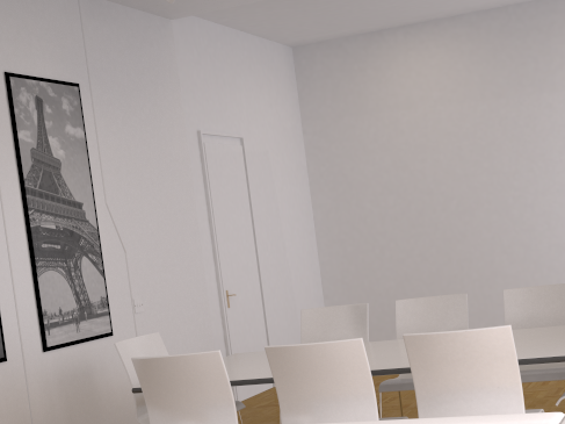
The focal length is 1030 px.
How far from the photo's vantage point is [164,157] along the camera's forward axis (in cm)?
835

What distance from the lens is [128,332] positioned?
754 cm

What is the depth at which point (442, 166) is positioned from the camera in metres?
10.9

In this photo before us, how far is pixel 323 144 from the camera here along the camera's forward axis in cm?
1141

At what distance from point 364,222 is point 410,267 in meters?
0.71

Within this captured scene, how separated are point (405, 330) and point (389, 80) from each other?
16.8 ft

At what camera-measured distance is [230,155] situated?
32.0 feet

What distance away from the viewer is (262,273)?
10105mm

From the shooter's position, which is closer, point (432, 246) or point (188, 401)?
point (188, 401)

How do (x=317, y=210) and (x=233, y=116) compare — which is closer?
(x=233, y=116)

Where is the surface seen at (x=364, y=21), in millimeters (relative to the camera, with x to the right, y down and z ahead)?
(842, -1925, 10559)

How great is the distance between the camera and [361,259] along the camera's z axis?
11.3 metres

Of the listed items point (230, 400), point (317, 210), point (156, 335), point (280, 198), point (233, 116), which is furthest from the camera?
point (317, 210)

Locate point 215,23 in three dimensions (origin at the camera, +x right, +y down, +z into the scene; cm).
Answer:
(-62, -175, 986)

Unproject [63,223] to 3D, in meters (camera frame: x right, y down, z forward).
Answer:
(-1.45, 0.08, 6.99)

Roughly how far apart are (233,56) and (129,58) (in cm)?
222

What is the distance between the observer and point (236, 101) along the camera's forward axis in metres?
10.1

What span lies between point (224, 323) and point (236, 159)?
5.30ft

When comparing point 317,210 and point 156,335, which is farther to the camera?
point 317,210

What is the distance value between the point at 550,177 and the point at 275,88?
301 centimetres

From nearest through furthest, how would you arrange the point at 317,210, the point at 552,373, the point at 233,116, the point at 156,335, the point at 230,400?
the point at 230,400
the point at 552,373
the point at 156,335
the point at 233,116
the point at 317,210

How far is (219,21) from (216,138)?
1.14 m

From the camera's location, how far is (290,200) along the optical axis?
11.0m
